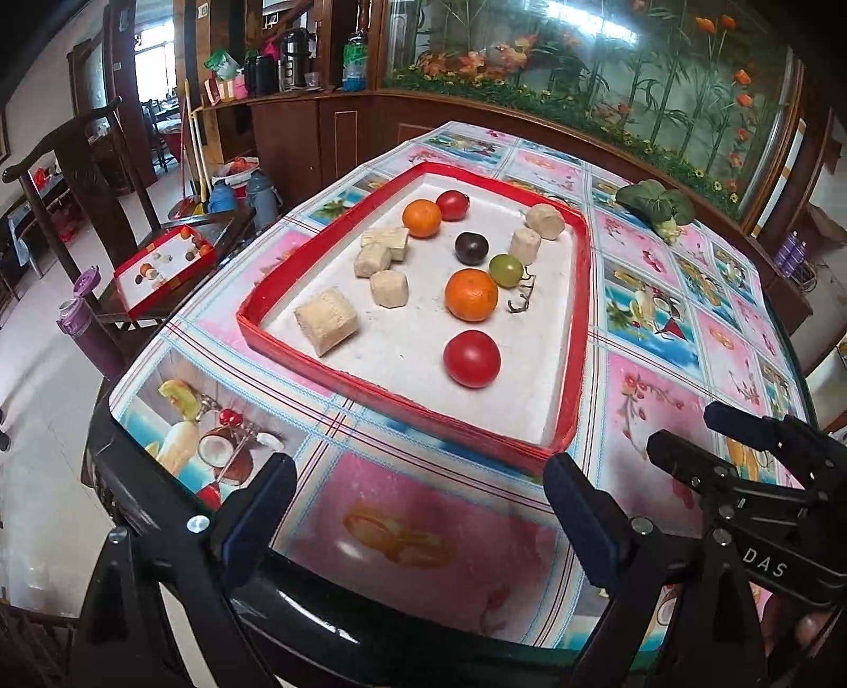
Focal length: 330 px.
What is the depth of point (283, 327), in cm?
20.3
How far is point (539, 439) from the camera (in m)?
0.174
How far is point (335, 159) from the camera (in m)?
1.246
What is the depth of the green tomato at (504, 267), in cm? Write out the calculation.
Physical size ≈ 2.9 cm
Opposite edges: (493, 256), (519, 284)
Apparent size = √((519 − 493)² + (284 − 256)²) = 38 px
Distance = focal length × physical size ÷ apparent size = 330 × 2.9 ÷ 38 = 25.2 cm
